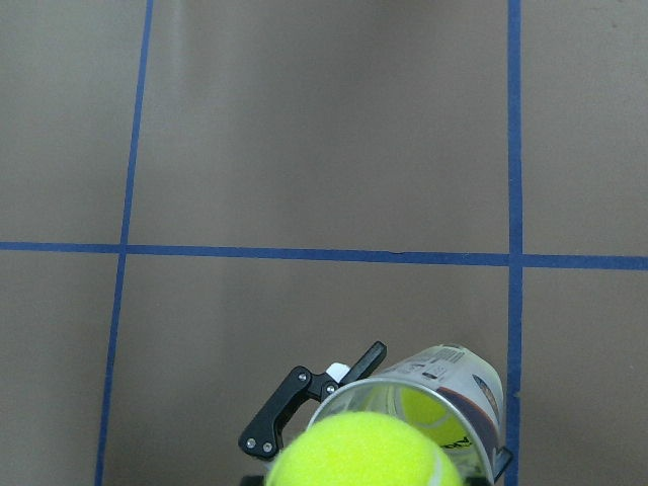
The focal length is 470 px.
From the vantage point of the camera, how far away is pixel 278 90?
46.9 cm

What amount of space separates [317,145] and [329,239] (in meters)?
0.092

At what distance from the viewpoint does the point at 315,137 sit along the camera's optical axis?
44.8 centimetres

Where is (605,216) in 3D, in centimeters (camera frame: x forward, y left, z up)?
(35.2, -21.3, 1.9)

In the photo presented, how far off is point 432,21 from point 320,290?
10.34 inches

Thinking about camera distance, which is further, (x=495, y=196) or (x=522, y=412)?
(x=495, y=196)

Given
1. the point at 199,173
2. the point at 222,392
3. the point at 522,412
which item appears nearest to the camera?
the point at 522,412

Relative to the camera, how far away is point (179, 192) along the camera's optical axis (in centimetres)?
49.8

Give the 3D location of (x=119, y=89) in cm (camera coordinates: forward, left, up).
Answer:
(54.7, 24.0, 17.8)

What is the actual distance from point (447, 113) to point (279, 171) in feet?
0.539

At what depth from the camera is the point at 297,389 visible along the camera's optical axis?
281mm

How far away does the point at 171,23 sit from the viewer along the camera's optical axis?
1.741ft

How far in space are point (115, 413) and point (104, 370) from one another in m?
0.048

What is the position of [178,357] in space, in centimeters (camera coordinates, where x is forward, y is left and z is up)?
(47.4, 14.8, -11.8)

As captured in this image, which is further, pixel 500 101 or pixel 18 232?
pixel 18 232

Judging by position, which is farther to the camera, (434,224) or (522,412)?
(434,224)

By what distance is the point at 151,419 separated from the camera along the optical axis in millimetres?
476

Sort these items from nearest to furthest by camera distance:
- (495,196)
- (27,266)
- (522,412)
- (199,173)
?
1. (522,412)
2. (495,196)
3. (199,173)
4. (27,266)

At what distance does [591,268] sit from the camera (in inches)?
13.83

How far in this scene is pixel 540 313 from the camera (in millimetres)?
360

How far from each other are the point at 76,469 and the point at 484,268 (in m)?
0.473

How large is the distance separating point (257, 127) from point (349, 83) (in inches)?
4.03

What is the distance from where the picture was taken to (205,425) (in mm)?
453
